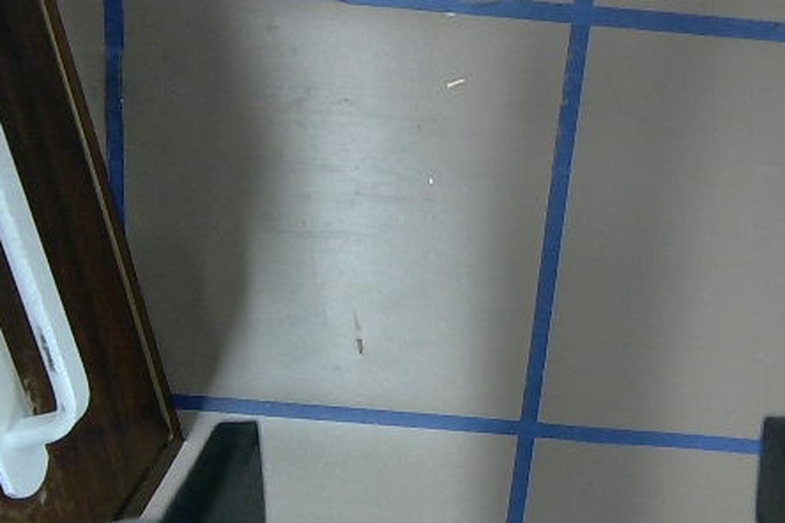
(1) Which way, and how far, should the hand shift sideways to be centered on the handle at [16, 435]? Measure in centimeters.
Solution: Looks like 17.3 centimeters to the left.
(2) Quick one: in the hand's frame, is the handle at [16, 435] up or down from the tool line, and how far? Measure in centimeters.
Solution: You'd move 6.3 centimeters down.
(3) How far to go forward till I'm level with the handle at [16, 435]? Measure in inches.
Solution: It's 5.1 inches.
